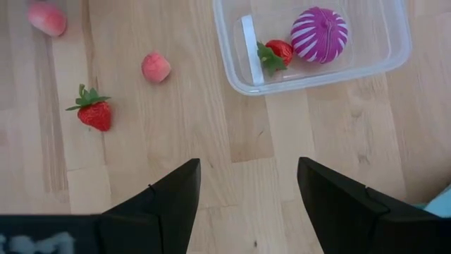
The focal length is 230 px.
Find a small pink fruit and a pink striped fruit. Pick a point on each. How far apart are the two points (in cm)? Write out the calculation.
Small pink fruit: pixel (156, 68), depth ≈ 23.8 cm
Pink striped fruit: pixel (319, 34), depth ≈ 21.8 cm
Offset across the image ≈ 16.5 cm
Depth offset = 23.8 - 21.8 = 2.0 cm
Total distance = √(offset across the image² + depth offset²) = √(16.5² + 2.0²) = 16.6 cm
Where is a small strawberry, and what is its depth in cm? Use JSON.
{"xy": [276, 51], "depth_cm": 23.3}
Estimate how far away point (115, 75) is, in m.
0.261
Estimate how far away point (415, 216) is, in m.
0.055
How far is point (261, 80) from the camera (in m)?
0.260
